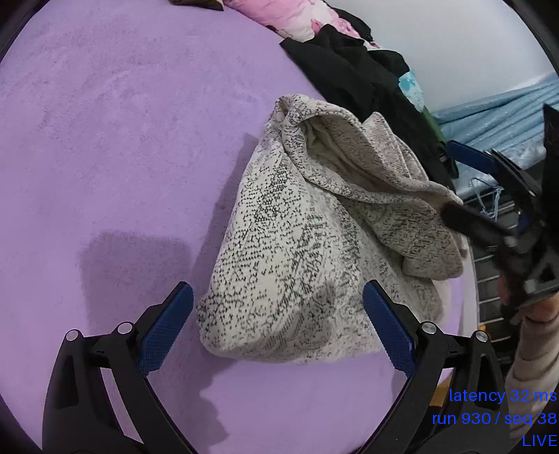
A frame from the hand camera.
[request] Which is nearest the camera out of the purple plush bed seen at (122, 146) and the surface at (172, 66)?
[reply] the purple plush bed seen at (122, 146)
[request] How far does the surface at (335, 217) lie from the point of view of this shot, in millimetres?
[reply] roughly 171 millimetres
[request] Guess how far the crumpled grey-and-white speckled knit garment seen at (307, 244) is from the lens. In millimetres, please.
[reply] roughly 141 millimetres
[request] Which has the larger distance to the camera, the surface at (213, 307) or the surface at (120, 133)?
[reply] the surface at (120, 133)
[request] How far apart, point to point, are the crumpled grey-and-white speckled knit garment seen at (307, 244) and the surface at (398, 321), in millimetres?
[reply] roughly 81 millimetres
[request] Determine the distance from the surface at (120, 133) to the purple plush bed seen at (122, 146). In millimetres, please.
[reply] roughly 17 millimetres
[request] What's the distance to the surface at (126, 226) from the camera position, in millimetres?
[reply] roughly 135 millimetres
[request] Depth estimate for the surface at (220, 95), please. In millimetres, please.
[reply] roughly 245 millimetres
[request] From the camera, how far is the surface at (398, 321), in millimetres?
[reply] roughly 71 millimetres
